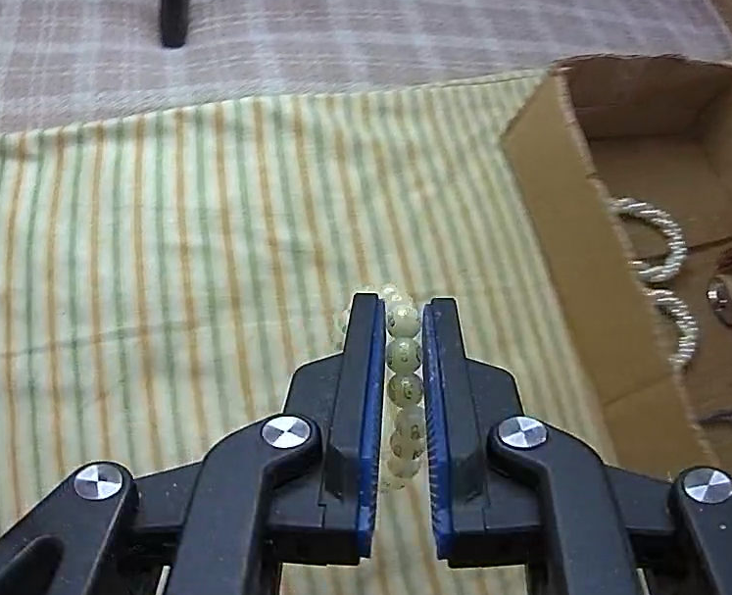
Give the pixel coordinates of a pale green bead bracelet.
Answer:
(405, 386)

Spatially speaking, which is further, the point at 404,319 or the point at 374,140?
the point at 374,140

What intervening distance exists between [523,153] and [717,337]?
0.496 ft

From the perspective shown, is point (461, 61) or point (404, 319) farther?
point (461, 61)

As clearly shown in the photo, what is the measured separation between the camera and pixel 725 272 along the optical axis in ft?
0.980

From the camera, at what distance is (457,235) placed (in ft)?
0.908

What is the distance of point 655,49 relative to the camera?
0.392 metres

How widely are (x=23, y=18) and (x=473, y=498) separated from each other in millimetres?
319

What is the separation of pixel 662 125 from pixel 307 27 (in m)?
0.224

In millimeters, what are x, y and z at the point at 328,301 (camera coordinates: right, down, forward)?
(-15, 2, 251)

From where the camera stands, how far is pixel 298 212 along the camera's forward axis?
0.261 metres

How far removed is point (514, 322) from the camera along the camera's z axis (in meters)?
0.268

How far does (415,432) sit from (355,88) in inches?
8.78

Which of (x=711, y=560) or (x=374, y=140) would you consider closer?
(x=711, y=560)

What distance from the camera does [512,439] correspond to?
0.082 meters

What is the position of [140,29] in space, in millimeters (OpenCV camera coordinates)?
(-122, -135, 281)

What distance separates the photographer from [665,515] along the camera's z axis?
7.1 cm

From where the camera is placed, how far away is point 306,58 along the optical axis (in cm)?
29.8
